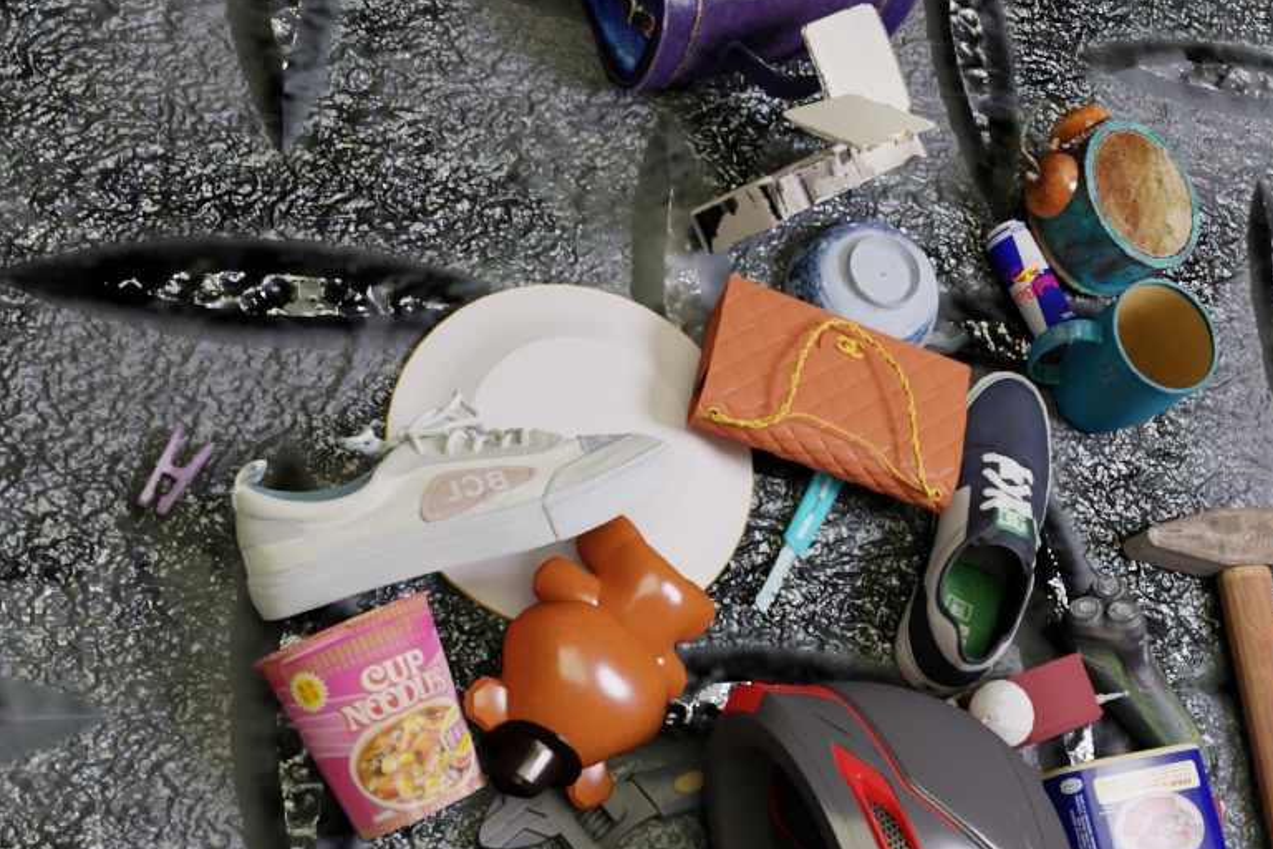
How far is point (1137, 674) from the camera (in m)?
0.980
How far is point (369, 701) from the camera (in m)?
0.756
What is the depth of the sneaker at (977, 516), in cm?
99.4
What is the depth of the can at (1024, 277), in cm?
109.6
